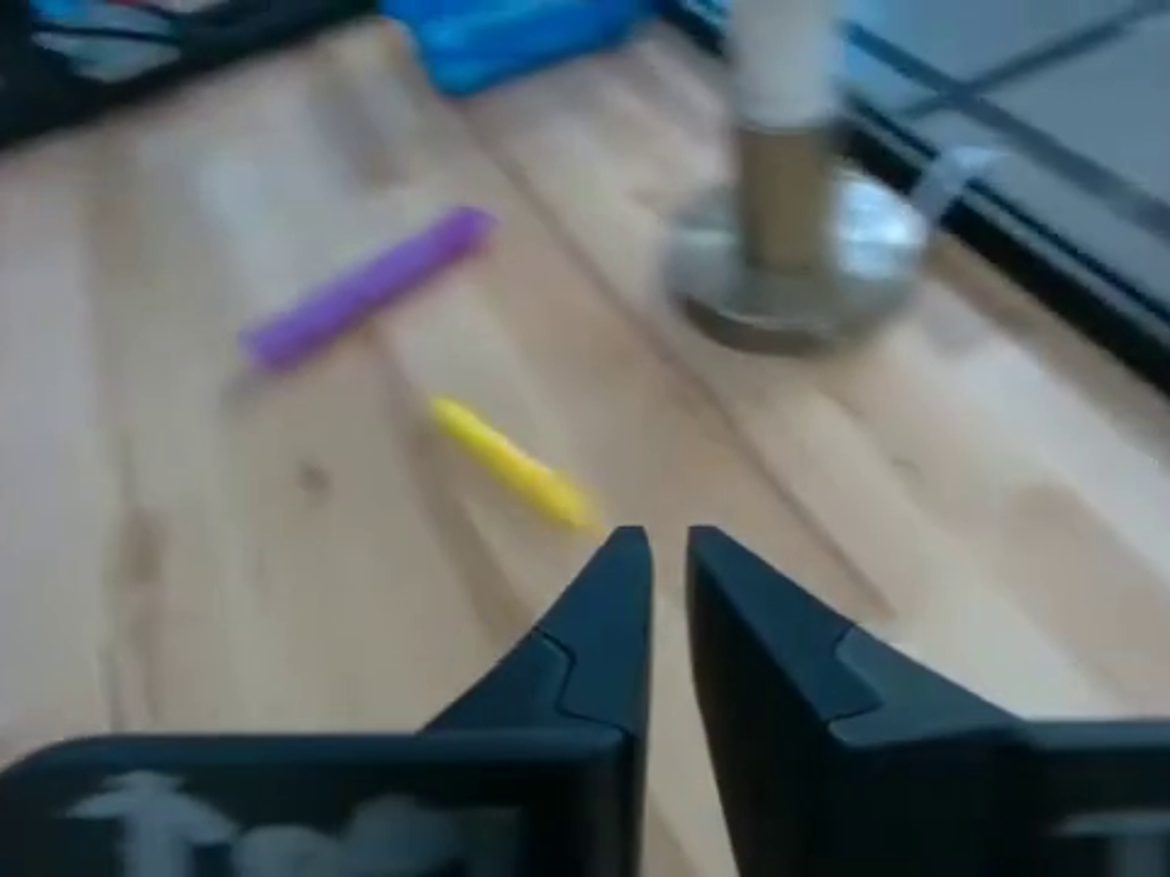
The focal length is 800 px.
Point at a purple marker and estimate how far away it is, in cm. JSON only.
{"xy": [281, 342], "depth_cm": 33.4}
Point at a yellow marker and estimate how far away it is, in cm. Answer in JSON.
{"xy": [520, 471], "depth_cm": 28.0}
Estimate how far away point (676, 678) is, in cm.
23.8
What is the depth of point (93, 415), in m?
0.345
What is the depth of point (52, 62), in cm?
49.0
